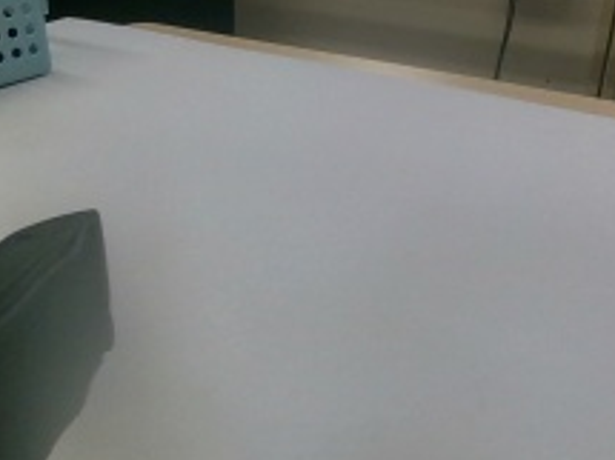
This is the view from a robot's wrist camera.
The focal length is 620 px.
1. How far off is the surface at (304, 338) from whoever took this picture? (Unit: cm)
Somewhere near 23.1 centimeters.
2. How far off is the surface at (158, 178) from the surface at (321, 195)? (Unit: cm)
approx 9.1 centimeters
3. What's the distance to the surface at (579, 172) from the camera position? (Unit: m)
I'd say 0.345 meters.
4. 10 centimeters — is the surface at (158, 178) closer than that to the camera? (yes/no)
No.
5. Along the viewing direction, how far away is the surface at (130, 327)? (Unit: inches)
Around 9.4 inches.
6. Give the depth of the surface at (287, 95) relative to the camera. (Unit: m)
0.461 meters, roughly.
